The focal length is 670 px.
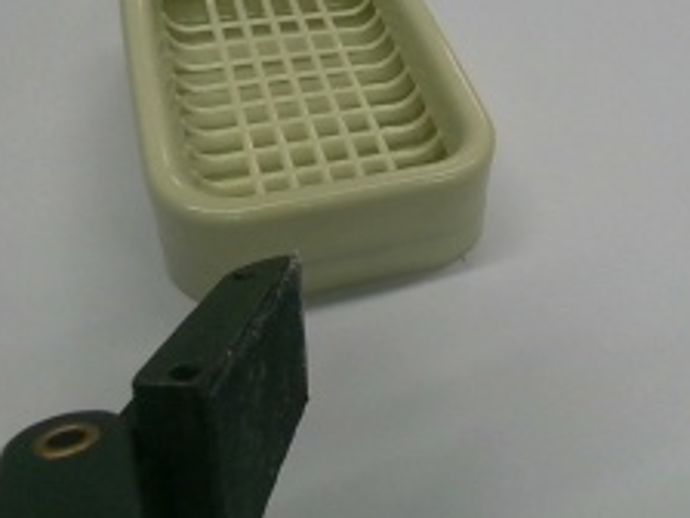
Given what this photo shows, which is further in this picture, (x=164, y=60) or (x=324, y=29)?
(x=324, y=29)

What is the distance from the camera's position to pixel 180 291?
0.577 feet

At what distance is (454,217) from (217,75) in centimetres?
8.8

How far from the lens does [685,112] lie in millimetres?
219

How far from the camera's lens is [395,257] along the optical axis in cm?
17.1

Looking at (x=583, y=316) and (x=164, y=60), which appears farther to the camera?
(x=164, y=60)

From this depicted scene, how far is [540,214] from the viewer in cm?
19.1

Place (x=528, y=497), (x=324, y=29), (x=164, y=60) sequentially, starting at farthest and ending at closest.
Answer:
1. (x=324, y=29)
2. (x=164, y=60)
3. (x=528, y=497)

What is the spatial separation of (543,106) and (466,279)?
0.079m

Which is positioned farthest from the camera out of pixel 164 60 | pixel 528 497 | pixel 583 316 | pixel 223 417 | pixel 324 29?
pixel 324 29

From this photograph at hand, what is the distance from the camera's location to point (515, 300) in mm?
173

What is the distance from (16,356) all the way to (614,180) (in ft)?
0.555

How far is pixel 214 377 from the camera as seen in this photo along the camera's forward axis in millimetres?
72

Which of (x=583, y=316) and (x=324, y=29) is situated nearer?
(x=583, y=316)

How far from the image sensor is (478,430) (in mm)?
152

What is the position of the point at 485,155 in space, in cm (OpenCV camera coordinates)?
(3.5, -2.5, 16.1)

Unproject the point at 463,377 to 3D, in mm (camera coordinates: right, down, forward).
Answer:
(29, 29, 160)

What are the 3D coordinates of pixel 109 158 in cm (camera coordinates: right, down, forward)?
(-6.7, -2.9, 20.4)

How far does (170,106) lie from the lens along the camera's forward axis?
0.176 metres

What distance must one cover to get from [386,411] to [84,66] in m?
0.154

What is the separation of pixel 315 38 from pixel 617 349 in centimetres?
13.3

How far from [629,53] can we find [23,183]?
0.206 meters

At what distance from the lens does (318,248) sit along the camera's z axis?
0.530 ft
